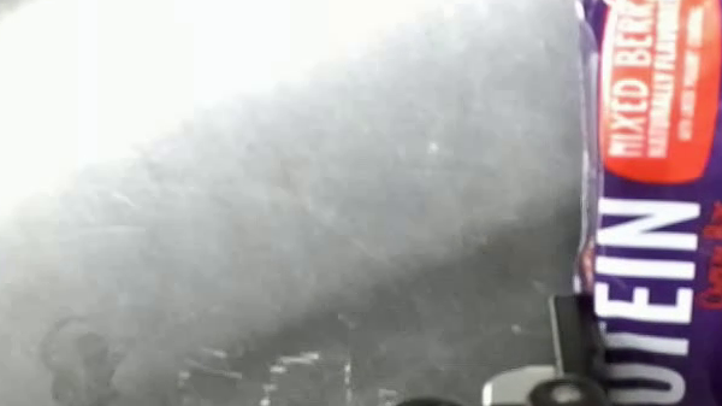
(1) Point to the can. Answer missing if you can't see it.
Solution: missing
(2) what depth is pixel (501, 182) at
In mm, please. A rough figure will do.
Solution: 184 millimeters
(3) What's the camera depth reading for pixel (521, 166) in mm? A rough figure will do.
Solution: 182 millimeters
